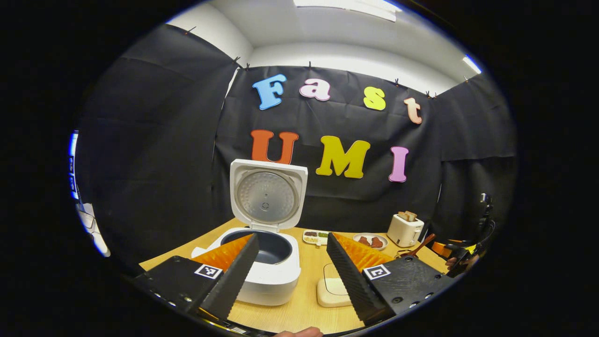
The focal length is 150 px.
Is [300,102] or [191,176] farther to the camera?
[300,102]

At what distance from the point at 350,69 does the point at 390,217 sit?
1359 mm

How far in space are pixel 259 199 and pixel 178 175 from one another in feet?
2.020

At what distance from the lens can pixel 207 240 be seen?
47.6 cm

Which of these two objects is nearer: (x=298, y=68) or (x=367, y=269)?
(x=367, y=269)

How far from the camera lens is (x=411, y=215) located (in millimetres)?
564

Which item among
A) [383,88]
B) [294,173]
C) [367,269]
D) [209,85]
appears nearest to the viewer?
[367,269]

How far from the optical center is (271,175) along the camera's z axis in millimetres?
408

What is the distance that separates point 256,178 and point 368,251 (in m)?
0.366

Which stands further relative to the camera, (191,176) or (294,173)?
(191,176)

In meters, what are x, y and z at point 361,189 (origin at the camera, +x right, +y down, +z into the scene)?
(0.417, 0.135, 0.943)

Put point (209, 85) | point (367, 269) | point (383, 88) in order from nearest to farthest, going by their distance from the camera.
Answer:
point (367, 269), point (209, 85), point (383, 88)

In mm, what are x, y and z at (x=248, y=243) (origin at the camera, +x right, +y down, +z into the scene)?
(-45, 73, 115)

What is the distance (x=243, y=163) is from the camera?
396mm

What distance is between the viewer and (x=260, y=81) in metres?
0.913

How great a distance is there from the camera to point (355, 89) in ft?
2.900

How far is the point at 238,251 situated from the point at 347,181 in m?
0.930

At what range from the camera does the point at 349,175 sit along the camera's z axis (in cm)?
94.5

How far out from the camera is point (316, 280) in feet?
1.155

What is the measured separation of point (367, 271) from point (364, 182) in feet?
3.172

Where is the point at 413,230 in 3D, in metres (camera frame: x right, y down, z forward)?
(0.544, 0.319, 0.498)

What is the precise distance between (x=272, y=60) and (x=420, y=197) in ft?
5.594

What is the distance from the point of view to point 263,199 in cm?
43.1
